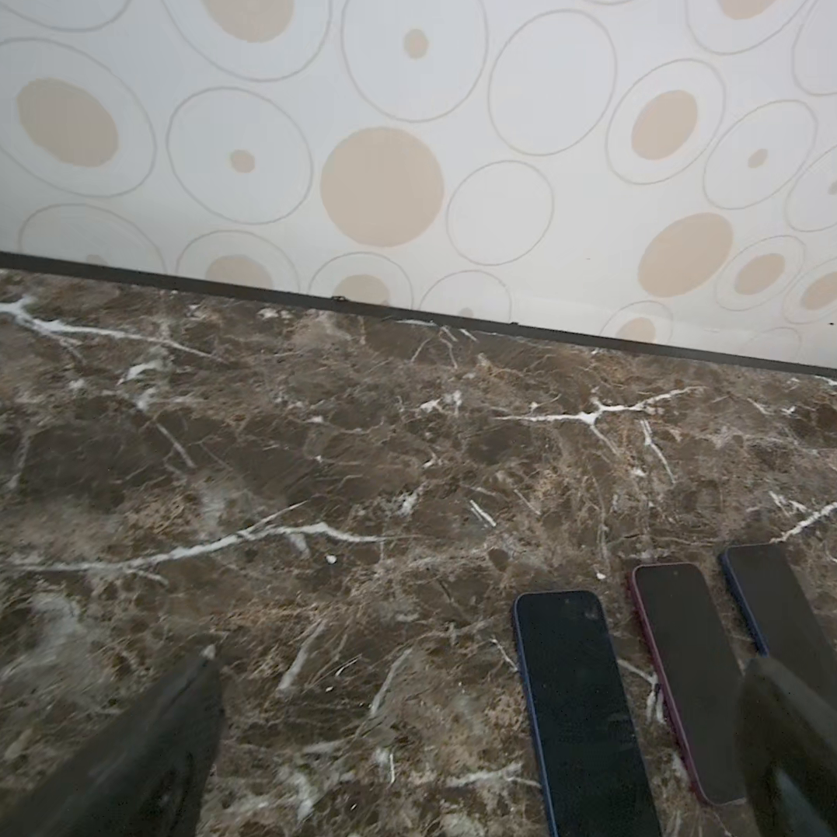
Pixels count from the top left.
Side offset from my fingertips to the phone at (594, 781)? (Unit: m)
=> 0.074m right.
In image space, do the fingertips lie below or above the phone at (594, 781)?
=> Above.
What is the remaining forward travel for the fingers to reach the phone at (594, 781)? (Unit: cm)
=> 12.2cm.
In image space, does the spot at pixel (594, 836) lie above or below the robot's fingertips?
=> Below.
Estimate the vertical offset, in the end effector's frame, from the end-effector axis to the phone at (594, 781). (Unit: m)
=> 0.252m down.
